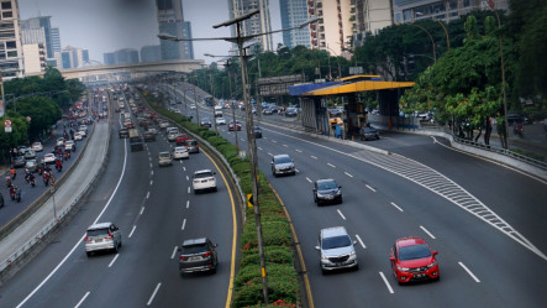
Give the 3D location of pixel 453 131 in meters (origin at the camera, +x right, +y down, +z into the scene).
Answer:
(14.77, -1.82, 61.96)

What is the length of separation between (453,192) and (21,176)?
4984cm

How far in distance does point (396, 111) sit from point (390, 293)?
5600cm

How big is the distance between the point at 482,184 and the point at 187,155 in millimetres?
36046

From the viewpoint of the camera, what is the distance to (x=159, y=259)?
32488 millimetres

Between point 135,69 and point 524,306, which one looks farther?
point 524,306

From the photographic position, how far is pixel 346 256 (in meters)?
26.4

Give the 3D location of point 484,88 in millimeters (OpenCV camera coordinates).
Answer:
(15031, -4662, 53853)

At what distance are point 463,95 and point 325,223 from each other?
2216 centimetres

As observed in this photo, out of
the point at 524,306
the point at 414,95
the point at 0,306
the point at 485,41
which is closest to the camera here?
the point at 524,306

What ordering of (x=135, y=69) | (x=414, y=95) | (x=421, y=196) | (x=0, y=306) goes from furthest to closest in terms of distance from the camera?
(x=414, y=95), (x=421, y=196), (x=0, y=306), (x=135, y=69)

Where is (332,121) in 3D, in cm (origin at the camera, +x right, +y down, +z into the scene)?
(620, -336, 7889)

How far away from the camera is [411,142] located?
63.2 meters

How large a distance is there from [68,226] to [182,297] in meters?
20.8

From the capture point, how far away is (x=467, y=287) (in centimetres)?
2261

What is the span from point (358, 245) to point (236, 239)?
670cm

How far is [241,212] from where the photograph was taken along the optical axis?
1636 inches

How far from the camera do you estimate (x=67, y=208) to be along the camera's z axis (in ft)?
158

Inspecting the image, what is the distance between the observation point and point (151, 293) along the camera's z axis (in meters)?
26.1

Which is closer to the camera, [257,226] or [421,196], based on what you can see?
[257,226]

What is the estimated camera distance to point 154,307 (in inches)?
943

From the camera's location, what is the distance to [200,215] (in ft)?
137

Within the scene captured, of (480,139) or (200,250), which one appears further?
(480,139)
